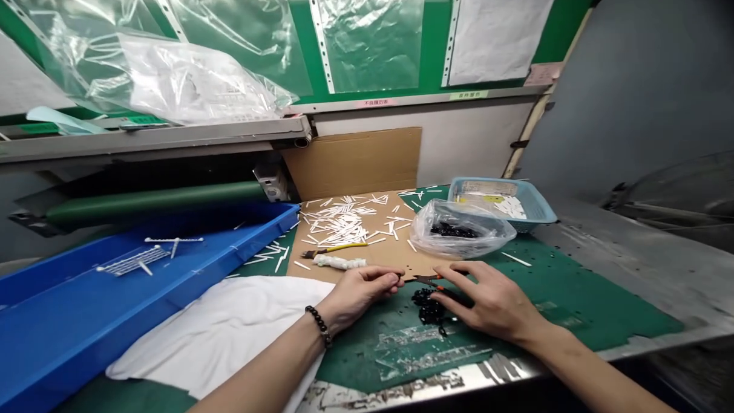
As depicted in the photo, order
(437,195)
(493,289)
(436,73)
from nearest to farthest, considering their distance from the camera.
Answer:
(493,289) < (436,73) < (437,195)

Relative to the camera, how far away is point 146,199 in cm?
43.2

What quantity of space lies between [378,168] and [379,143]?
0.108m

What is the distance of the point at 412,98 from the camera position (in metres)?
0.508

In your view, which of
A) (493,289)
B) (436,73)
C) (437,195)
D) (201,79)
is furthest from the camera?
(437,195)

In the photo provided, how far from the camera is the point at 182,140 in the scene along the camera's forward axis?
35.8cm

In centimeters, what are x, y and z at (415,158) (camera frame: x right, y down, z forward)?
(16.5, -21.9, 65.3)

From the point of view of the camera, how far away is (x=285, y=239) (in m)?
0.501

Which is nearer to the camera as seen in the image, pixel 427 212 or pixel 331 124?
pixel 427 212

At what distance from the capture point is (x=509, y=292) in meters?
0.253

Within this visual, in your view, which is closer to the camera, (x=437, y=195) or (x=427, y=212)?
(x=427, y=212)

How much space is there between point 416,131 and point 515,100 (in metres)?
0.317

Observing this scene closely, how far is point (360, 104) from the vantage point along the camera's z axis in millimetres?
495

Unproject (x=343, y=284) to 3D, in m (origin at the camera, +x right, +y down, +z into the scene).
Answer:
(-0.035, 0.153, 0.284)

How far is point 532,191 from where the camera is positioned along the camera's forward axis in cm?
55.9

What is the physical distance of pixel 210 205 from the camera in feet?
1.649

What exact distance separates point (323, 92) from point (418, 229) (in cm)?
48.9

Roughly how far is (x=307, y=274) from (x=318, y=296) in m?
0.075

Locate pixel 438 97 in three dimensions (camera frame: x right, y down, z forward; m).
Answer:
(0.192, -0.390, 0.517)

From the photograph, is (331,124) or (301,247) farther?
(331,124)

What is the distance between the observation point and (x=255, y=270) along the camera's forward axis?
1.343 ft

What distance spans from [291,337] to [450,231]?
0.393 meters

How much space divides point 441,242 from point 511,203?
36.1 cm
